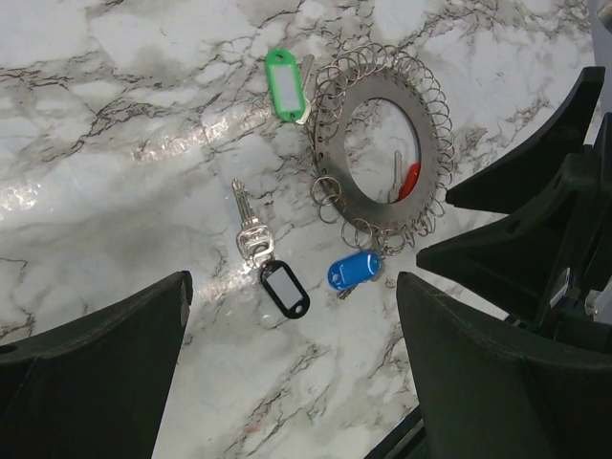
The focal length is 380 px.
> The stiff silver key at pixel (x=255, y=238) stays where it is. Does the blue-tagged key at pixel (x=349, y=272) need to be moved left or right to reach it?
left
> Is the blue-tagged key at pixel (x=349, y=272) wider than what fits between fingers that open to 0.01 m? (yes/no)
yes
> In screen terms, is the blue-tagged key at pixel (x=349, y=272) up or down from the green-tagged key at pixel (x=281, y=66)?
down
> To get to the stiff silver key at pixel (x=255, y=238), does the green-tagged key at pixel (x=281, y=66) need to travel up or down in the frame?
down
